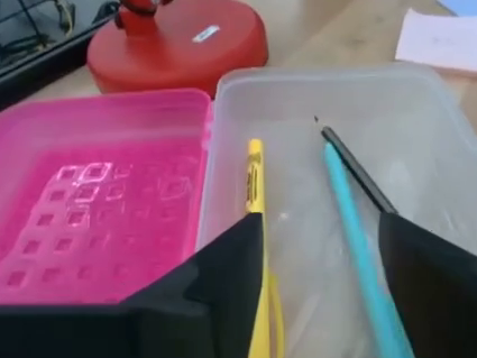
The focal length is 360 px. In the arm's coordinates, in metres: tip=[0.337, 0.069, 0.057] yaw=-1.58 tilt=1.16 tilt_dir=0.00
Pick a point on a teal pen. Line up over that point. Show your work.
Teal pen: pixel (354, 226)
Going straight down, the gripper lands at: (318, 318)
Offset right in the image ≈ 0.020 m
Offset up in the image ≈ 0.040 m
Image right, in the arm's axes = (cos(yaw), sin(yaw)) = (cos(-1.58), sin(-1.58)) = (-0.009, -1.000)
Image up, in the arm's axes = (-sin(yaw), cos(yaw)) = (1.000, -0.009)
Move = offset right * image right + offset up * image up = 0.020 * (-0.009, -1.000) + 0.040 * (1.000, -0.009) = (0.040, -0.020) m
Goal = tip + move = (0.337, 0.069) + (0.040, -0.020) = (0.377, 0.049) m
Length of the move = sqrt(0.040^2 + (-0.020)^2) = 0.045 m
Lined up to begin with (within 0.02 m)? 0.045 >= 0.02, so no
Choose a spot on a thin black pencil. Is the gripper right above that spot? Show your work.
Thin black pencil: pixel (354, 169)
Going straight down, the gripper lands at: (318, 318)
Offset right in the image ≈ 0.024 m
Offset up in the image ≈ 0.078 m
Image right, in the arm's axes = (cos(yaw), sin(yaw)) = (cos(-1.58), sin(-1.58)) = (-0.009, -1.000)
Image up, in the arm's axes = (-sin(yaw), cos(yaw)) = (1.000, -0.009)
Move = offset right * image right + offset up * image up = 0.024 * (-0.009, -1.000) + 0.078 * (1.000, -0.009) = (0.078, -0.025) m
Goal = tip + move = (0.337, 0.069) + (0.078, -0.025) = (0.415, 0.044) m
Length of the move = sqrt(0.078^2 + (-0.025)^2) = 0.082 m
Lined up (within 0.02 m)? 0.082 >= 0.02, so no
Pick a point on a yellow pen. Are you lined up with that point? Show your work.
Yellow pen: pixel (255, 181)
Going straight down, the gripper lands at: (318, 318)
Offset right in the image ≈ -0.030 m
Offset up in the image ≈ 0.069 m
Image right, in the arm's axes = (cos(yaw), sin(yaw)) = (cos(-1.58), sin(-1.58)) = (-0.009, -1.000)
Image up, in the arm's axes = (-sin(yaw), cos(yaw)) = (1.000, -0.009)
Move = offset right * image right + offset up * image up = -0.030 * (-0.009, -1.000) + 0.069 * (1.000, -0.009) = (0.069, 0.029) m
Goal = tip + move = (0.337, 0.069) + (0.069, 0.029) = (0.406, 0.098) m
Length of the move = sqrt(0.069^2 + 0.029^2) = 0.075 m
Lined up (within 0.02 m)? 0.075 >= 0.02, so no
